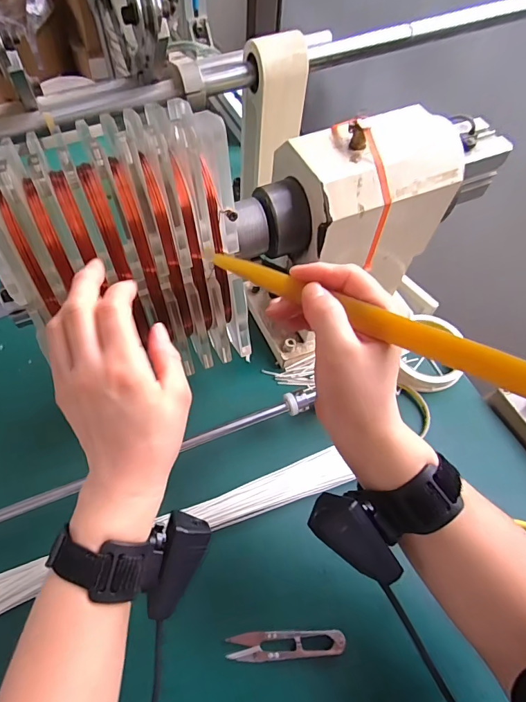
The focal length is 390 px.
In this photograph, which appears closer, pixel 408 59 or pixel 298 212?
pixel 298 212

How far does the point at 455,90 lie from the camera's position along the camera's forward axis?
1.24 metres

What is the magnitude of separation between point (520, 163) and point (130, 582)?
1293mm

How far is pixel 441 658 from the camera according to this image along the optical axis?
1.041 feet

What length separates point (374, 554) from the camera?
25.2 centimetres

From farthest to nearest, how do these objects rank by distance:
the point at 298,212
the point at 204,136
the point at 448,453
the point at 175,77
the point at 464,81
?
the point at 464,81, the point at 448,453, the point at 175,77, the point at 298,212, the point at 204,136

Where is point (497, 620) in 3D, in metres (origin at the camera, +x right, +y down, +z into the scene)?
(0.147, 0.172, 0.239)

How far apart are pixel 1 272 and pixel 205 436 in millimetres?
221

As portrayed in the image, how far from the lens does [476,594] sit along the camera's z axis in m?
0.24

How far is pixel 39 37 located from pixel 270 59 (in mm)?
2117

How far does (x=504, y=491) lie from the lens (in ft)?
1.42

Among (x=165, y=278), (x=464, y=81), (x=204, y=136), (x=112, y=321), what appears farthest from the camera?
(x=464, y=81)

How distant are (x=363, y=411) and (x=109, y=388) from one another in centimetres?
14.8

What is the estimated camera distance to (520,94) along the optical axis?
108.8 cm

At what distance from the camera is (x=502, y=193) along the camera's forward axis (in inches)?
47.99

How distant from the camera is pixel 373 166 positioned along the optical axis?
0.35 metres

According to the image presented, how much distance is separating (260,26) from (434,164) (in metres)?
0.27

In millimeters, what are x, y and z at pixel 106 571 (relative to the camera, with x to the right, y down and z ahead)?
(-92, 129, 203)

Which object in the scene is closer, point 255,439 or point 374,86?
point 255,439

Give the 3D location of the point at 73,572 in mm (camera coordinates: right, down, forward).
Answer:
(-111, 130, 203)

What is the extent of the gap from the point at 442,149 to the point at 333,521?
1.066 feet

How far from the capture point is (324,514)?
0.25m

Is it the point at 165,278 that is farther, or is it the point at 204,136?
the point at 165,278
